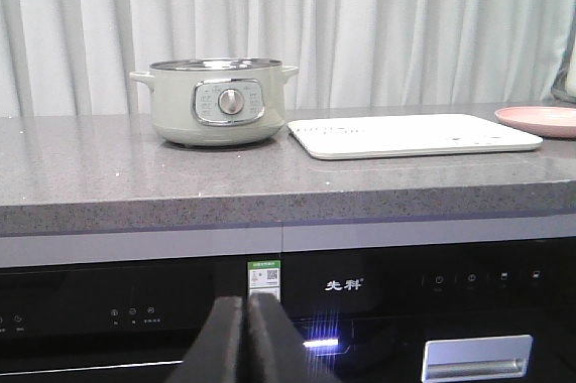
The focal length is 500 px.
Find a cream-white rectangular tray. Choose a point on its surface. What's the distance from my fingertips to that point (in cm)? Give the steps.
Where the fingertips would meet: at (243, 327), depth ~ 12.0 cm
Cream-white rectangular tray: at (366, 137), depth ~ 89.8 cm
Forward = object depth - fingertip depth = 89.8 - 12.0 = 77.8 cm
Right of the fingertips ~ 22.3 cm
Down from the fingertips ~ -14.6 cm
Distance = sqrt(forward**2 + right**2 + down**2) = sqrt(77.8**2 + 22.3**2 + (-14.6)**2) = 82.2 cm
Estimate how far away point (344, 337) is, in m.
0.73
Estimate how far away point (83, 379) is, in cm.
69.7
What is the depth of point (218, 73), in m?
0.79
